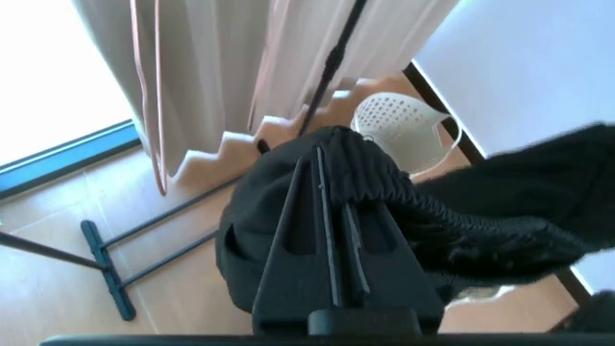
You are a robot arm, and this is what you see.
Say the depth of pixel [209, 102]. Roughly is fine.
Around 102 centimeters.
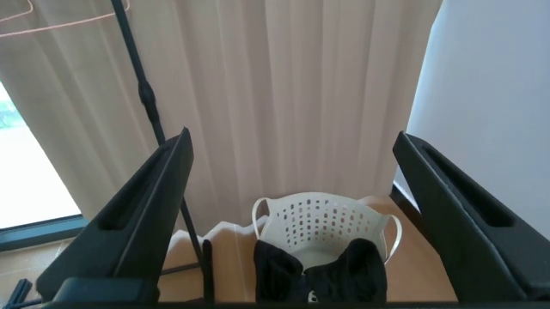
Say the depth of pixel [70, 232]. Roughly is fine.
Around 137 centimeters.
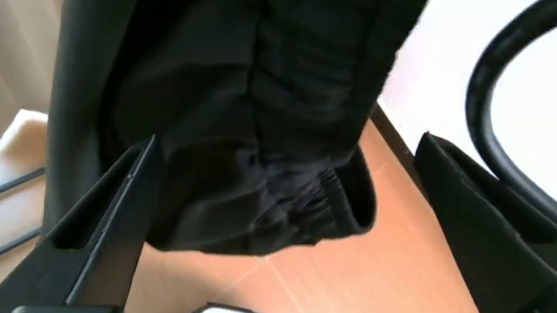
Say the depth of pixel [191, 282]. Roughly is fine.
Around 112 centimeters.
